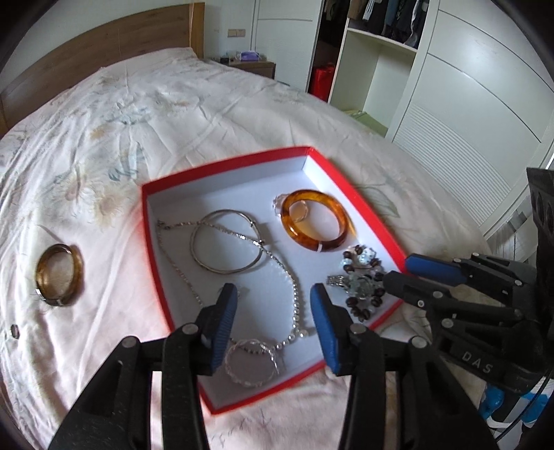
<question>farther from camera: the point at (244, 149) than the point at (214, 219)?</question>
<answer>yes</answer>
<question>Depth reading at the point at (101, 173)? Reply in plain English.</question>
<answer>Maybe 23.1 cm.</answer>
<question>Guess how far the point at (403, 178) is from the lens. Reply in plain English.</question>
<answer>Roughly 27.2 cm.</answer>
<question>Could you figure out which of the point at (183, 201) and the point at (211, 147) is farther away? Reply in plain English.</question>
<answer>The point at (211, 147), I'd say.</answer>
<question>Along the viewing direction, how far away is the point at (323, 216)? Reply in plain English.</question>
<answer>Depth: 23.5 cm.</answer>
